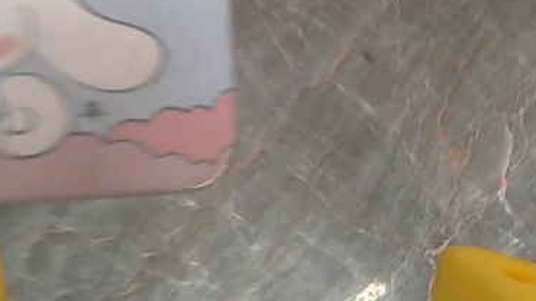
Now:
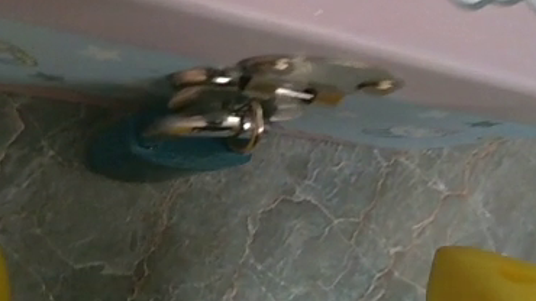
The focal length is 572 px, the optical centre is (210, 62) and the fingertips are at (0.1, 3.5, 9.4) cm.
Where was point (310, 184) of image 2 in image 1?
[71, 219]
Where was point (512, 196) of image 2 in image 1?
[264, 200]
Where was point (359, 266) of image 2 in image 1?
[115, 270]
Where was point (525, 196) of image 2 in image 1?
[280, 199]
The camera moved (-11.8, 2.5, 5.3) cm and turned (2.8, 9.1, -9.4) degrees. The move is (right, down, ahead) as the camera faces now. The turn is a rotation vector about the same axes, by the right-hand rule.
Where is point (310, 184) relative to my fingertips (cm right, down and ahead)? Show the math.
Match in image 1: (71, 219)
Lens distortion: small
With the camera's turn undone = (71, 219) rotated by (-2.8, -9.1, 9.4) degrees = (-61, 225)
Disparity in x = -61 - 310 = -371 px
Pixels from centre = -61 - 210 = -271 px
Depth = (focal length * move right - pixels from centre * move ahead) / disparity = (572 * (-11.8) - (-271) * 5.3) / (-371) = (-6749.6 - (-1436.3)) / (-371) = -5313.3 / (-371) = 14.3 cm
Right of the camera = (x - centre x) * depth / focal length = (310 - 210) * 14.3 / 572 = 2.5 cm
Down from the camera = (y - centre y) * depth / focal length = (184 - 62) * 14.3 / 572 = 3.1 cm
Offset = (right, down, depth) - fingertips = (2.5, 3.1, 14.3) - (0.1, 3.5, 9.4) = (2.4, -0.4, 4.9) cm
Between the fingers? no
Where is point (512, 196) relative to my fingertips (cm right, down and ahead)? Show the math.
Match in image 1: (264, 200)
Lens distortion: small
With the camera's turn undone = (264, 200) rotated by (-2.8, -9.1, 9.4) degrees = (148, 230)
Disparity in x = 148 - 512 = -364 px
Pixels from centre = 148 - 210 = -62 px
Depth = (focal length * move right - pixels from centre * move ahead) / disparity = (572 * (-11.8) - (-62) * 5.3) / (-364) = (-6749.6 - (-328.6)) / (-364) = -6421 / (-364) = 17.6 cm
Right of the camera = (x - centre x) * depth / focal length = (512 - 210) * 17.6 / 572 = 9.3 cm
Down from the camera = (y - centre y) * depth / focal length = (196 - 62) * 17.6 / 572 = 4.1 cm
Offset = (right, down, depth) - fingertips = (9.3, 4.1, 17.6) - (0.1, 3.5, 9.4) = (9.2, 0.6, 8.2) cm
Between the fingers? no
